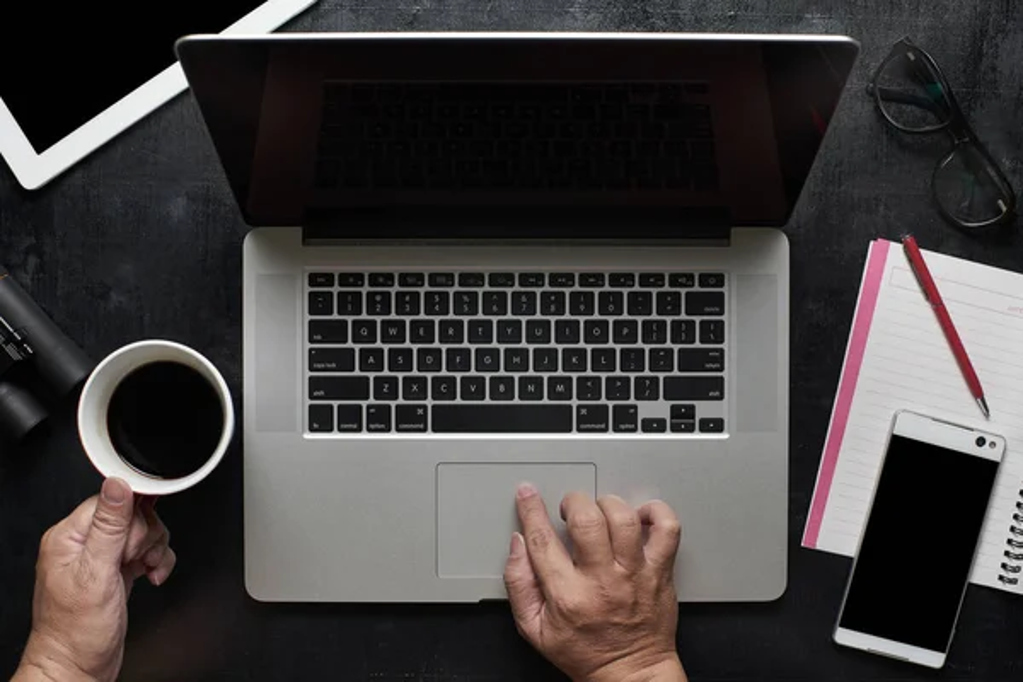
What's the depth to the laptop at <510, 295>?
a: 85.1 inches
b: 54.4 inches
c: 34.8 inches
c
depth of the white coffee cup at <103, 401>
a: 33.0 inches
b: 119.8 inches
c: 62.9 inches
a
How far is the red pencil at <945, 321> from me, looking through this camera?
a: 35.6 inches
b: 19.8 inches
a
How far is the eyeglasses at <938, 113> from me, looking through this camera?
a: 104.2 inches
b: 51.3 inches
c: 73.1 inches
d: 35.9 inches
d
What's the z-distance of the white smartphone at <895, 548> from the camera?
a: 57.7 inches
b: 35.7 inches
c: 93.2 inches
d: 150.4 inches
b
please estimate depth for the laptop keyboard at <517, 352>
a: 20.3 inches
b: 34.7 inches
b
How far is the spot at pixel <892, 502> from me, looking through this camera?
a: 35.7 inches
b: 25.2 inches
a
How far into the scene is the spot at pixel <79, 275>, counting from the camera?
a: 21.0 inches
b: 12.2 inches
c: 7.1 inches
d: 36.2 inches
d
